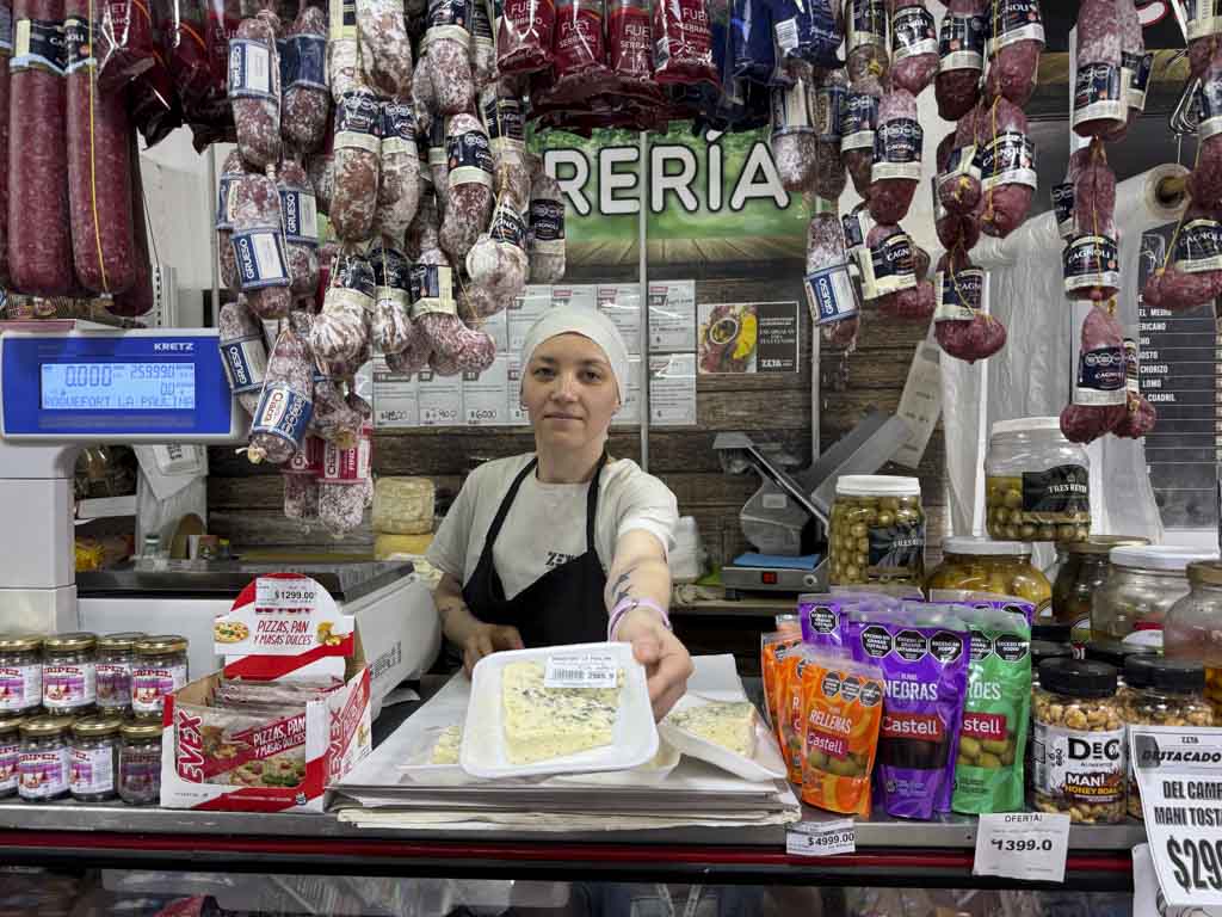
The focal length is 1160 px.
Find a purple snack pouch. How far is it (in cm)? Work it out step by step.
Position in the image: (917, 703)
Edge pixels: (912, 603), (921, 818)
Apparent span = √((921 - 912)² + (818 - 603)²) = 215 px
Real span ≈ 20.9 cm
Depth = focal length × real span / apparent span = 1160 × 20.9 / 215 = 112.8 cm
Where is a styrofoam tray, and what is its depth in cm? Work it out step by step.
Position in the image: (591, 761)
Edge pixels: (468, 724), (652, 714)
Apparent span = √((652 - 468)² + (724 - 714)²) = 184 px
Real span ≈ 17.5 cm
Depth = focal length × real span / apparent span = 1160 × 17.5 / 184 = 110.3 cm
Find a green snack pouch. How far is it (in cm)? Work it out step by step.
Position in the image: (995, 713)
Edge pixels: (987, 811), (1000, 610)
Apparent span = √((1000 - 987)² + (811 - 610)²) = 201 px
Real span ≈ 19.5 cm
Depth = focal length × real span / apparent span = 1160 × 19.5 / 201 = 112.5 cm
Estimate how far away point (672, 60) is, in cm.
130.2
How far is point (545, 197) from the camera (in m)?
1.484
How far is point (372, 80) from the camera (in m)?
1.321
